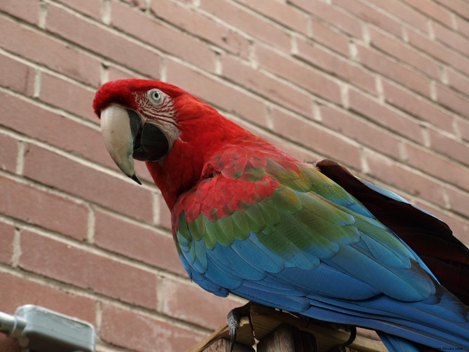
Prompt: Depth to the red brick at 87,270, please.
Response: 153.2cm

